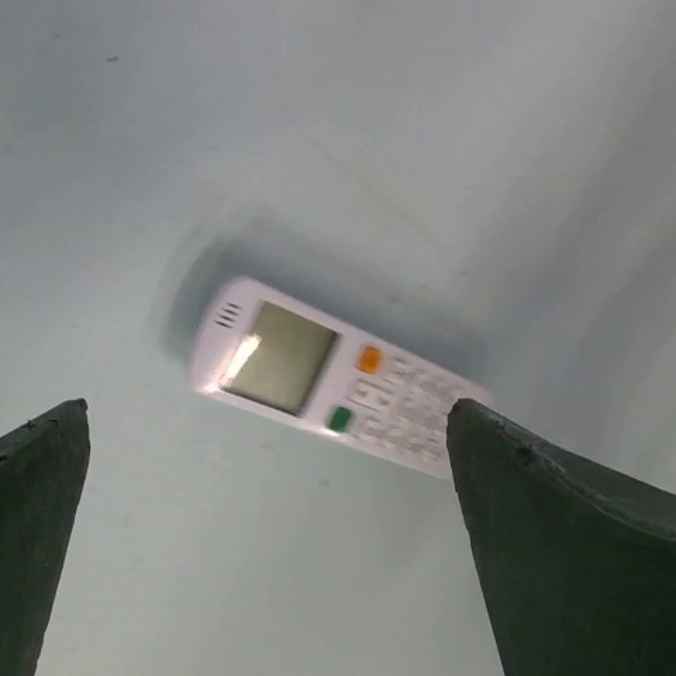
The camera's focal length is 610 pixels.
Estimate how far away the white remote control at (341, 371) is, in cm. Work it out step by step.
Physical size ≈ 4.4 cm
Edge pixels: (314, 433), (361, 330)
Size in pixels = sqrt((361 - 314)^2 + (433 - 330)^2) = 113 px
Depth = focal length * physical size / size in pixels = 610 * 4.4 / 113 = 23.8 cm
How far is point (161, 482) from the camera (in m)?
0.24
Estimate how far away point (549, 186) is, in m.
0.28
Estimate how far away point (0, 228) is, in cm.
19.7
